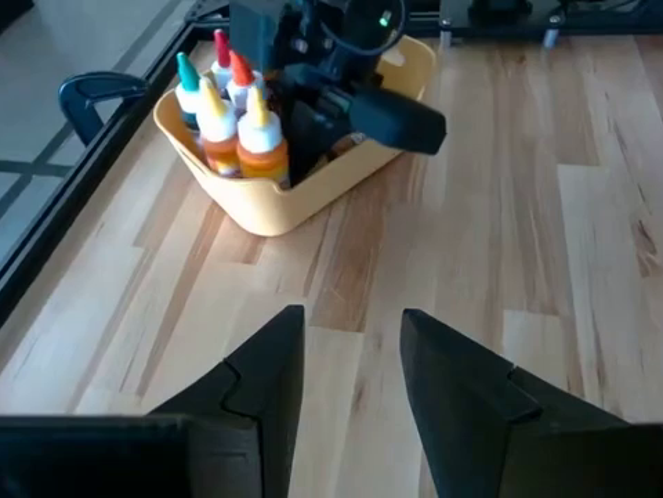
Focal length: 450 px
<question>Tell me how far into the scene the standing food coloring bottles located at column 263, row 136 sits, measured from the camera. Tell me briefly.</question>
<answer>About 293 mm.</answer>
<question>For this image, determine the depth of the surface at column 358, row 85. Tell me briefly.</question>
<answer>293 mm.</answer>
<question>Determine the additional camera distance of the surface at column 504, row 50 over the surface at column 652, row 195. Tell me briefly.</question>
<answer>Roughly 140 mm farther from the camera.</answer>
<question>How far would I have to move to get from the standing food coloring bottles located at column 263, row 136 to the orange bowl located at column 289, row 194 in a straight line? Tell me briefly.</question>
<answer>The distance is about 45 mm.</answer>
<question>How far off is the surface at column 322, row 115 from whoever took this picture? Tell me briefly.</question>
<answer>Maybe 308 mm.</answer>
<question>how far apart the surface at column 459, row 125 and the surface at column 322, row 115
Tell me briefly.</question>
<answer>Best guess: 168 mm.</answer>
